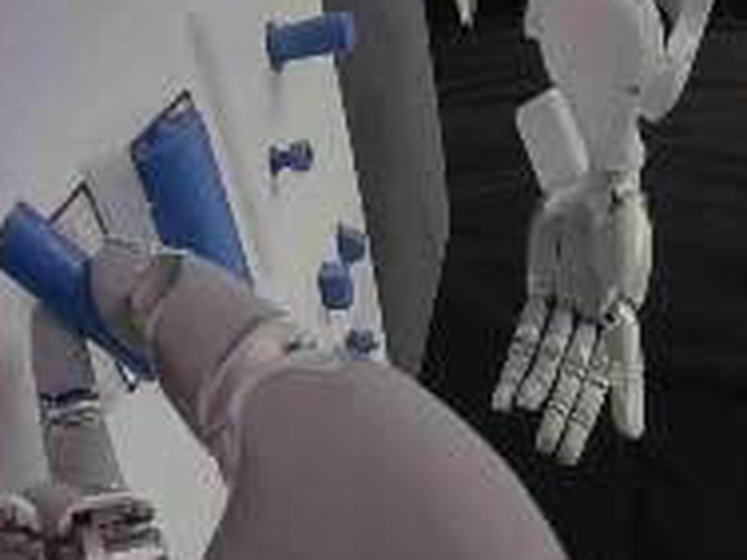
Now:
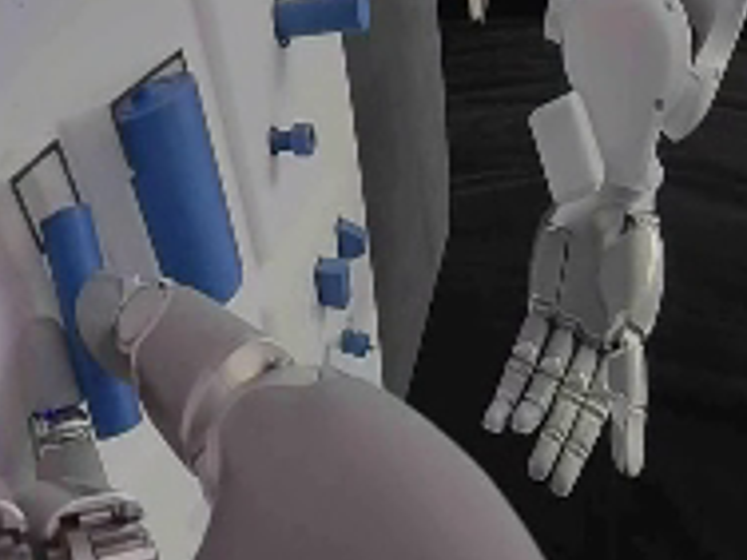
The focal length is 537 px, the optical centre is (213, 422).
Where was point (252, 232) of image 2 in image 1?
[258, 245]
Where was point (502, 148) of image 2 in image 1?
[492, 148]
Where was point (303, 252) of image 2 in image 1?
[308, 259]
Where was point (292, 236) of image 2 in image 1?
[296, 246]
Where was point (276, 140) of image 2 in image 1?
[276, 160]
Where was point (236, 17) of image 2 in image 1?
[233, 50]
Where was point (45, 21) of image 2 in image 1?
[66, 70]
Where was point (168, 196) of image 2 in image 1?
[184, 221]
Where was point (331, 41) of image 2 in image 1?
[323, 63]
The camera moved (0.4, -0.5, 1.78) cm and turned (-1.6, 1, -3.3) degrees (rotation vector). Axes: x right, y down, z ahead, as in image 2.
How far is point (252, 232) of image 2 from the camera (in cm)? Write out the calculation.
Match in image 1: (258, 245)
Lens distortion: too large to triangulate
Estimated depth ≈ 23.8 cm
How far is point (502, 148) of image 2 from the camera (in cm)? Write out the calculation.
Match in image 1: (492, 148)
Lens distortion: too large to triangulate
Estimated depth ≈ 136.2 cm
